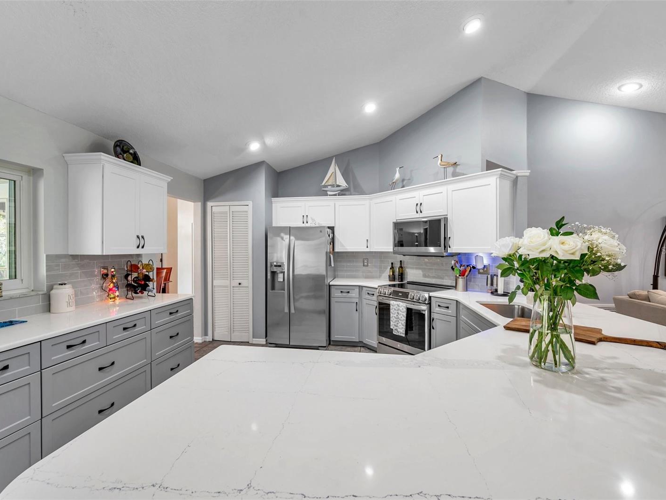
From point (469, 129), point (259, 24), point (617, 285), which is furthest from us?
point (617, 285)

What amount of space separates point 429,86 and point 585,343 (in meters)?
2.88

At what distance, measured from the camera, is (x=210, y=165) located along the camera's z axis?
393 centimetres

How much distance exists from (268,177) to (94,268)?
2.44 m

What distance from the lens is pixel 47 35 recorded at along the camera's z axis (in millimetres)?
1578

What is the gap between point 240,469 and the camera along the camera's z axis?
596mm

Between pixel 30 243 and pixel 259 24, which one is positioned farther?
pixel 30 243

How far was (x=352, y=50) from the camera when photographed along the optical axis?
2283 mm

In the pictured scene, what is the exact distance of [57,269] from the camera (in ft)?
7.66

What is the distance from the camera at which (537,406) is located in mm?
847

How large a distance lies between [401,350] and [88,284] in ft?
10.7

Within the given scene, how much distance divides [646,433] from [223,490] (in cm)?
98

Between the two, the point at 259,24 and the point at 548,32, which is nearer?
the point at 259,24

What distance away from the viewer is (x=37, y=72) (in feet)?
5.85

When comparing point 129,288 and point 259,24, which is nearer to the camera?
point 259,24

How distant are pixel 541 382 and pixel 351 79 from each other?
2.64m

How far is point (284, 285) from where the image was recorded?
13.6 feet

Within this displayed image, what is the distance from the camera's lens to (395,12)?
203cm

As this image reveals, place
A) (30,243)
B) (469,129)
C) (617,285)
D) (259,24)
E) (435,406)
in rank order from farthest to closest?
1. (617,285)
2. (469,129)
3. (30,243)
4. (259,24)
5. (435,406)

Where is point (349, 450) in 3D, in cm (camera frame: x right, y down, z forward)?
(3, 44, 66)

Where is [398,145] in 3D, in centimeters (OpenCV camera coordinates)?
(97, -154, 443)

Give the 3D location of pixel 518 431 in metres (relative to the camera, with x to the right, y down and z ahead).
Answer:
(0.45, 0.44, 0.73)

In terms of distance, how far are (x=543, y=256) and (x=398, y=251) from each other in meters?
2.92
